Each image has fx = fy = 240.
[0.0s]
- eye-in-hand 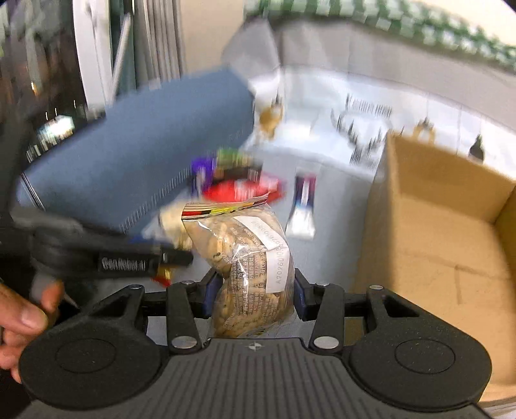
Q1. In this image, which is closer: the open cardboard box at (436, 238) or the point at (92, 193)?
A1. the point at (92, 193)

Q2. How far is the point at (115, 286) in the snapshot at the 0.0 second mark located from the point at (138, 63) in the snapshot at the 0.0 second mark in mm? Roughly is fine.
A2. approximately 747 millimeters

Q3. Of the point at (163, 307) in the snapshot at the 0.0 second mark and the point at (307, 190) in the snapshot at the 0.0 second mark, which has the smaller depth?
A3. the point at (163, 307) in the snapshot at the 0.0 second mark

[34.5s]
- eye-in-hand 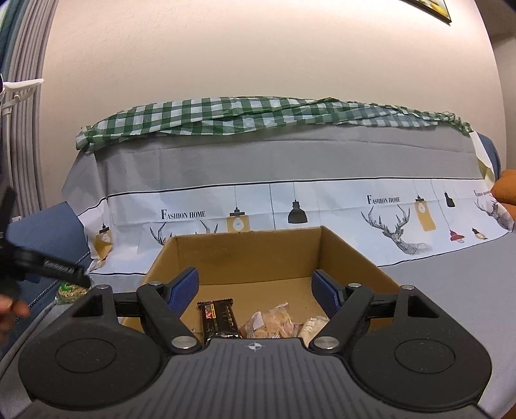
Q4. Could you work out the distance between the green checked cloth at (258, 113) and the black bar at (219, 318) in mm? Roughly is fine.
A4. approximately 574 millimeters

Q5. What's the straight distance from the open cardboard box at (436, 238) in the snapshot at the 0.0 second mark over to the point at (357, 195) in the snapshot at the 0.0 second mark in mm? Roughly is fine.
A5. approximately 157 millimeters

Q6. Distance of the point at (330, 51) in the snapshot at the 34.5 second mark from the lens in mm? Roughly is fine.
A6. approximately 737 millimeters

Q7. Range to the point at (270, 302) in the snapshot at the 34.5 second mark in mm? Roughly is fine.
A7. approximately 380 millimeters

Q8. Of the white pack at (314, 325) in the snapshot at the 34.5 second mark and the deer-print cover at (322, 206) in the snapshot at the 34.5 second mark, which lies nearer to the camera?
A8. the white pack

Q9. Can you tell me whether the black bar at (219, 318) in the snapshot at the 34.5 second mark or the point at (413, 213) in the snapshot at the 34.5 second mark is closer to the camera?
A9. the black bar at (219, 318) in the snapshot at the 34.5 second mark

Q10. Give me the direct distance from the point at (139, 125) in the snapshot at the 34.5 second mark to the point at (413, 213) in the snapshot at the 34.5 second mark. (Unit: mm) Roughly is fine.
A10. approximately 891 millimeters

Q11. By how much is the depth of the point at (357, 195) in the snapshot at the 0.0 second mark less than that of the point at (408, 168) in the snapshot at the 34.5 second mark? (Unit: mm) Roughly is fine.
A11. 315 millimeters

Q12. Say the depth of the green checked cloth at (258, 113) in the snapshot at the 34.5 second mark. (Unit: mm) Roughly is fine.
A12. approximately 668 millimeters

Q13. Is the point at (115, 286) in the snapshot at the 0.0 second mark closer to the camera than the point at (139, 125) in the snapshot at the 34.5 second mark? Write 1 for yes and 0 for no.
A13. 1

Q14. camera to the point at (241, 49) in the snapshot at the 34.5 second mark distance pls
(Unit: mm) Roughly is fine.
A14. approximately 724 millimeters

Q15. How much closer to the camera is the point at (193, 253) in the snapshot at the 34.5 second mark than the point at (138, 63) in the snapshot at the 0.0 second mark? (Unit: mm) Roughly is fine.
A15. 219 millimeters

